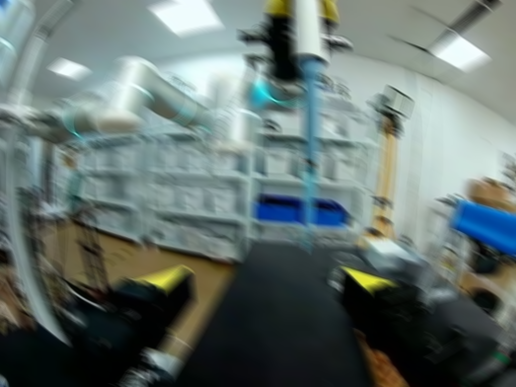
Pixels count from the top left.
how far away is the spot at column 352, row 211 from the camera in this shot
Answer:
2.32 m
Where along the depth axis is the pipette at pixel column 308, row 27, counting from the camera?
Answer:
0.12 m
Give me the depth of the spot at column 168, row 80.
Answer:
2.52 m
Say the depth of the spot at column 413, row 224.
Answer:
2.22 m
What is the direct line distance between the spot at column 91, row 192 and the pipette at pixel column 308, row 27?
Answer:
3.50 m
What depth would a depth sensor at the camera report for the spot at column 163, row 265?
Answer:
1.90 m
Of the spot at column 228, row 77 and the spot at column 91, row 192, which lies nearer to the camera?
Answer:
the spot at column 228, row 77
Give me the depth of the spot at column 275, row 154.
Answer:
1.81 m
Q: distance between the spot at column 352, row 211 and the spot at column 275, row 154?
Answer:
1.24 m
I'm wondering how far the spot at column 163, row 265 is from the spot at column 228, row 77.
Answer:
2.03 m
